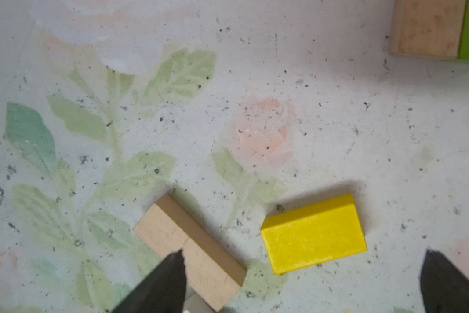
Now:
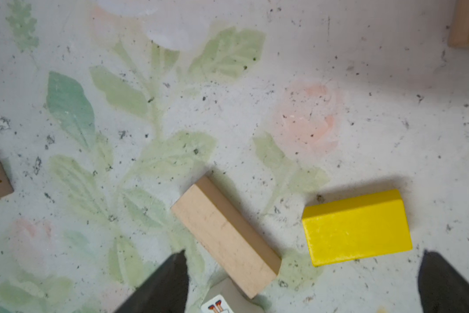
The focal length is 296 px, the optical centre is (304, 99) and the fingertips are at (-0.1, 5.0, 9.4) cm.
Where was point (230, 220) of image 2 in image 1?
[192, 236]
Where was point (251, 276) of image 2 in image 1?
[216, 290]
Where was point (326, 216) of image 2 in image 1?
[284, 225]
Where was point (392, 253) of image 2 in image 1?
[350, 255]
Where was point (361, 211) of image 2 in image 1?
[316, 218]
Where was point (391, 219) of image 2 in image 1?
[346, 223]
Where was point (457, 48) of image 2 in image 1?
[396, 56]
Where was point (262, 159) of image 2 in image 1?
[222, 174]
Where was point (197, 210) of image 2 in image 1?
[158, 229]
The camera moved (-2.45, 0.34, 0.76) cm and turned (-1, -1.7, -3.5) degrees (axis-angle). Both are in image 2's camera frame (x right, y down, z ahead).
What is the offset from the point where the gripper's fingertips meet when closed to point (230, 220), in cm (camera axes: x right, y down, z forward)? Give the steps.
In image 1: (192, 236)
Lens distortion: small
Without the rotation = (192, 236) rotated by (1, 1.7, 3.5) degrees = (195, 222)
Disparity in x = 195 − 230 = -35 px
Pixels from centre = 195 − 304 = -109 px
Depth = (focal length × move right − pixels from centre × move ahead) / disparity = (296 × (-2.45) − (-109) × 0.76) / (-35) = (-725.2 − (-82.84)) / (-35) = -642.36 / (-35) = 18.4 cm
Right of the camera ≈ -4.5 cm
Down from the camera ≈ 6.9 cm
From the fingertips = (right, down, depth) − fingertips = (-4.5, 6.9, 18.4) − (-0.1, 5.0, 9.4) = (-4.4, 1.9, 9.0) cm
Would closing now pinch that exact spot? no
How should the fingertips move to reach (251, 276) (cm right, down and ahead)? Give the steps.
In image 1: (216, 290)
Lens distortion: small
Without the rotation = (216, 290) rotated by (1, 1.7, 3.5) degrees = (215, 276)
Disparity in x = 215 − 251 = -36 px
Pixels from centre = 215 − 304 = -89 px
Depth = (focal length × move right − pixels from centre × move ahead) / disparity = (296 × (-2.45) − (-89) × 0.76) / (-36) = (-725.2 − (-67.64)) / (-36) = -657.56 / (-36) = 18.3 cm
Right of the camera ≈ -3.2 cm
Down from the camera ≈ 10.2 cm
From the fingertips = (right, down, depth) − fingertips = (-3.2, 10.2, 18.3) − (-0.1, 5.0, 9.4) = (-3.1, 5.2, 8.9) cm
Would closing now pinch that exact spot? no
